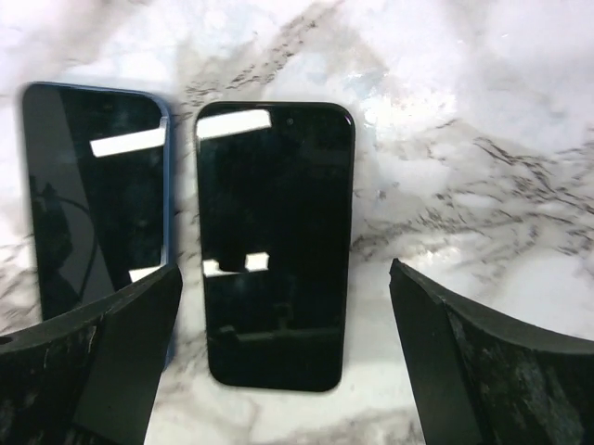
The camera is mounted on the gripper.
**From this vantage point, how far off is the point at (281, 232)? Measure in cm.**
The estimated depth of the point at (281, 232) from the camera is 17.4 cm.

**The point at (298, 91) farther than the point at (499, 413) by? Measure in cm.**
The point at (298, 91) sits deeper in the scene than the point at (499, 413), by 9.6 cm.

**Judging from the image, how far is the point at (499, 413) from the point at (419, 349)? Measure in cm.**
The vector from the point at (499, 413) to the point at (419, 349) has a length of 4.4 cm.

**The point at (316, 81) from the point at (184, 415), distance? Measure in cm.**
The point at (316, 81) and the point at (184, 415) are 19.6 cm apart.

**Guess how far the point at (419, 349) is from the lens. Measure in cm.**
The point at (419, 349) has a depth from the camera of 11.2 cm.

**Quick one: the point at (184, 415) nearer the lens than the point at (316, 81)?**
no

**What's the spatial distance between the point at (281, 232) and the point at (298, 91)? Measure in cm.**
In the real scene, the point at (281, 232) and the point at (298, 91) are separated by 6.5 cm, point to point.

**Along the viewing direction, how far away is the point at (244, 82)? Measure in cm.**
The estimated depth of the point at (244, 82) from the camera is 16.4 cm.

